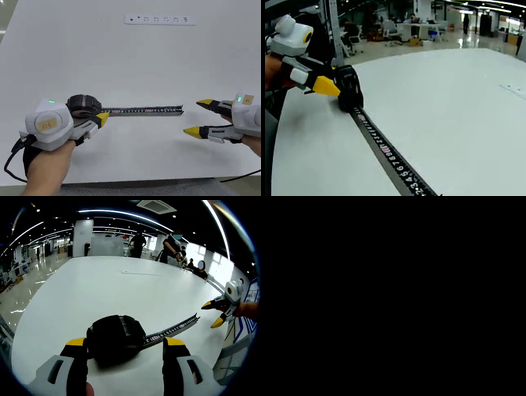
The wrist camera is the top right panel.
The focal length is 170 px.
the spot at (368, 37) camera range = 535.8 centimetres
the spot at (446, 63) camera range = 56.9 centimetres
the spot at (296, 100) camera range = 45.4 centimetres
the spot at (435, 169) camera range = 18.2 centimetres
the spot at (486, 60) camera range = 60.9 centimetres
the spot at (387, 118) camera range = 30.0 centimetres
